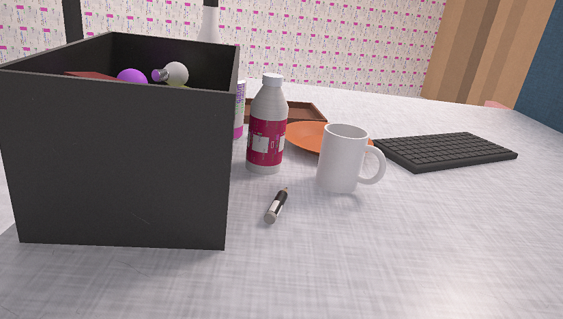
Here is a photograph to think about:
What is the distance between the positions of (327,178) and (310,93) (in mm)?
591

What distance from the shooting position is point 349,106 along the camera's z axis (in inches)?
39.37

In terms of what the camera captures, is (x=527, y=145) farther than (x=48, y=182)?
Yes

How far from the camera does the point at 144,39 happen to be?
0.568 m

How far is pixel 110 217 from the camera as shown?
0.360m

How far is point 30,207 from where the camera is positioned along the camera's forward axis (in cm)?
34.8

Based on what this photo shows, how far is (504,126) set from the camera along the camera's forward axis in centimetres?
101.2

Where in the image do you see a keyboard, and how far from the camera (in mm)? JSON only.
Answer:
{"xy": [441, 151], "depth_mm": 704}

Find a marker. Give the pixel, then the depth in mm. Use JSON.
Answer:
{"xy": [276, 206], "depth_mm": 455}

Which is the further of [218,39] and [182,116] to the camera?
[218,39]

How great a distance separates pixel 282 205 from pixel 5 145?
29.5 centimetres

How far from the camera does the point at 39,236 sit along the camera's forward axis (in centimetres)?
36.2

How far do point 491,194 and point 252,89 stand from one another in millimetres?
666

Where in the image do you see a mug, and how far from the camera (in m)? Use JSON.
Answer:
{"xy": [345, 158], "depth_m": 0.514}

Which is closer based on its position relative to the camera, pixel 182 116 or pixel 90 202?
pixel 182 116

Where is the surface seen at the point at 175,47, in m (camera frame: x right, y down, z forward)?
(-0.167, -0.176, 0.577)

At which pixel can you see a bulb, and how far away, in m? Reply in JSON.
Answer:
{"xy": [171, 74], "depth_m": 0.514}

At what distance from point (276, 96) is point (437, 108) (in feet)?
2.461

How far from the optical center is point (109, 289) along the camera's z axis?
0.324 meters

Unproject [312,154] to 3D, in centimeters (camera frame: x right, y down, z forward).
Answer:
(5.6, -1.0, 65.8)

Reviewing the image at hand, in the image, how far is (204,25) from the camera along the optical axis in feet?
2.442
